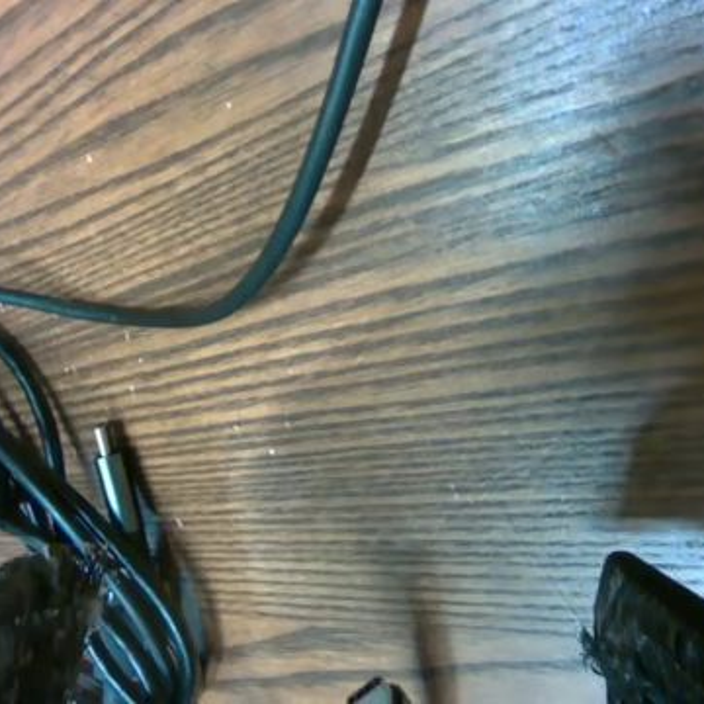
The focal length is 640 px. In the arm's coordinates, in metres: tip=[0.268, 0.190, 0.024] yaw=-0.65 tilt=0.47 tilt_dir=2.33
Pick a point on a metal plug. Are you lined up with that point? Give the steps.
Metal plug: at (116, 476)
Spot straight below the gripper: (431, 473)
Offset right in the image ≈ -0.083 m
Offset up in the image ≈ -0.022 m
Image right, in the arm's axes = (cos(yaw), sin(yaw)) = (cos(-0.65), sin(-0.65)) = (0.796, -0.605)
Image up, in the arm's axes = (-sin(yaw), cos(yaw)) = (0.605, 0.796)
Move = offset right * image right + offset up * image up = -0.083 * (0.796, -0.605) + (-0.022) * (0.605, 0.796) = (-0.079, 0.033) m
Target = tip + move = (0.268, 0.190) + (-0.079, 0.033) = (0.189, 0.223) m
Distance to move = sqrt((-0.079)^2 + 0.033^2) = 0.086 m
Lined up (within 0.02 m)? 0.086 >= 0.02, so no
